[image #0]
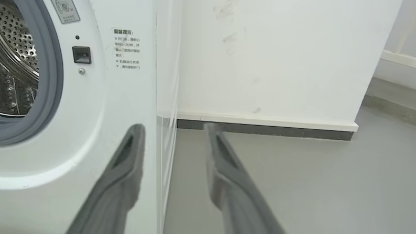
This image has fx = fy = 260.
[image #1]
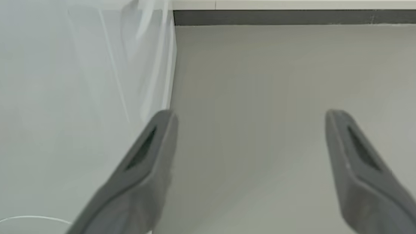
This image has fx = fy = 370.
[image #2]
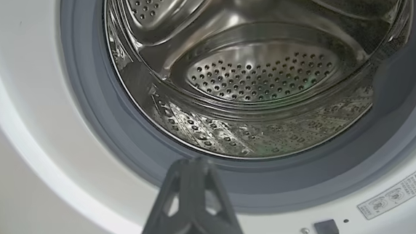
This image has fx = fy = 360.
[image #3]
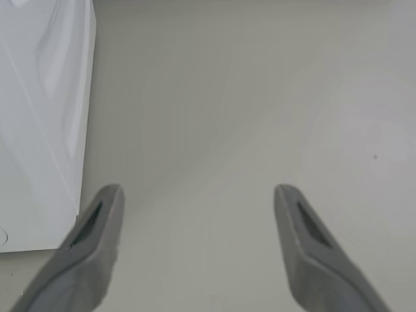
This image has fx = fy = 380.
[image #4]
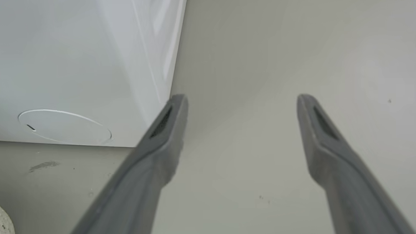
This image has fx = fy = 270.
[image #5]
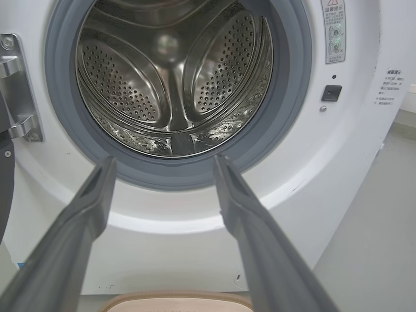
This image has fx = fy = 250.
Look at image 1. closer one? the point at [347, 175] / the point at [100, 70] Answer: Of the two, the point at [347, 175] and the point at [100, 70], the one nearest the camera is the point at [347, 175].
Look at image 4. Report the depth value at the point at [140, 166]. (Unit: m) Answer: The camera is separated from the point at [140, 166] by 0.081m.
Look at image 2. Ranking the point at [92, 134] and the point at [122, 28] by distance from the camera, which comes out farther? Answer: Looking at the point at [92, 134] and the point at [122, 28], the one further back is the point at [122, 28].
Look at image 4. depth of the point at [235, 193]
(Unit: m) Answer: The point at [235, 193] is at a depth of 0.438m.
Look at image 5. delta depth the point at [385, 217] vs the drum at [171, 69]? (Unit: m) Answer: The additional distance from the camera to the point at [385, 217], beyond the drum at [171, 69], is 0.222m.
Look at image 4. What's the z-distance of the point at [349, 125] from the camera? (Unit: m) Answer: Looking through the camera, the point at [349, 125] is about 0.492m away.
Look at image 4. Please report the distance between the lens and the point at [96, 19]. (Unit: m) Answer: Measured from the camera, the point at [96, 19] is 0.218m away.
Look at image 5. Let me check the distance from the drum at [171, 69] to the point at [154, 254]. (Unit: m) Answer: The estimated distance from the point at [154, 254] to the drum at [171, 69] is 0.476m.
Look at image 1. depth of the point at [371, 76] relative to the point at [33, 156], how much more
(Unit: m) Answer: The distance from the camera to the point at [371, 76] minus the distance to the point at [33, 156] comes out to 0.432m.
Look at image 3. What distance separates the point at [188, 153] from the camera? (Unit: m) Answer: The distance between the lens and the point at [188, 153] is 0.571m.
